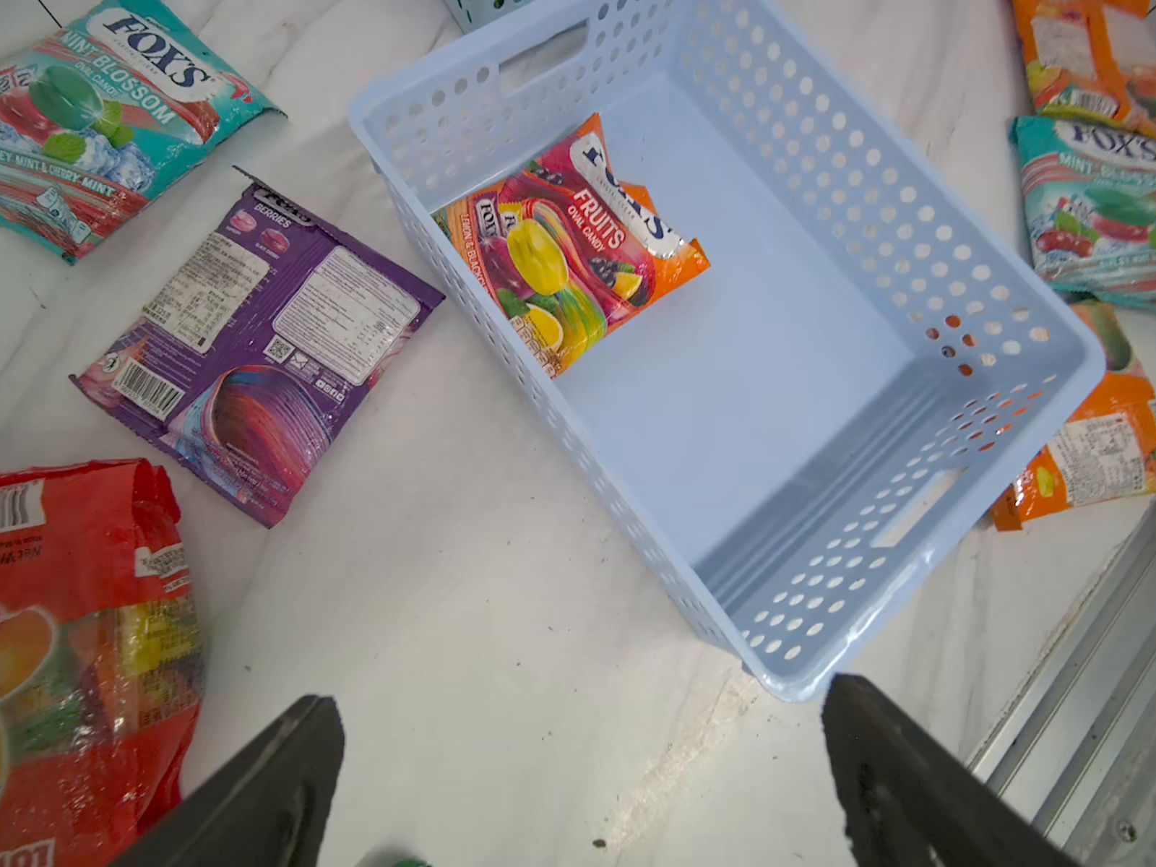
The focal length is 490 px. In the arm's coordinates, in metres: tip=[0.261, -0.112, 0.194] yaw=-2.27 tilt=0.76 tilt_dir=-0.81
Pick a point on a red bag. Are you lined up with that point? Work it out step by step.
Red bag: at (22, 654)
Going straight down, the gripper lands at: (520, 632)
Gap right in the picture ~ -0.199 m
Gap up in the picture ~ -0.001 m
Picture right, in the arm's axes = (cos(yaw), sin(yaw)) = (cos(-2.27), sin(-2.27)) = (-0.644, -0.765)
Picture up, in the arm's axes = (-sin(yaw), cos(yaw)) = (0.765, -0.644)
Move = gap right * picture right + gap up * picture up = -0.199 * (-0.644, -0.765) + (-0.001) * (0.765, -0.644) = (0.127, 0.153) m
Goal = tip + move = (0.261, -0.112) + (0.127, 0.153) = (0.388, 0.041) m
Length of the move = sqrt(0.127**2 + 0.153**2) = 0.199 m
Lined up (within 0.02 m)? 0.199 >= 0.02, so no
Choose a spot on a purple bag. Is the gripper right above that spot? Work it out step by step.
Purple bag: at (238, 374)
Going straight down, the gripper lands at: (520, 632)
Gap right in the picture ~ -0.153 m
Gap up in the picture ~ 0.125 m
Picture right, in the arm's axes = (cos(yaw), sin(yaw)) = (cos(-2.27), sin(-2.27)) = (-0.644, -0.765)
Picture up, in the arm's axes = (-sin(yaw), cos(yaw)) = (0.765, -0.644)
Move = gap right * picture right + gap up * picture up = -0.153 * (-0.644, -0.765) + 0.125 * (0.765, -0.644) = (0.194, 0.037) m
Goal = tip + move = (0.261, -0.112) + (0.194, 0.037) = (0.455, -0.075) m
Length of the move = sqrt(0.194**2 + 0.037**2) = 0.197 m
Lined up (within 0.02 m)? 0.197 >= 0.02, so no
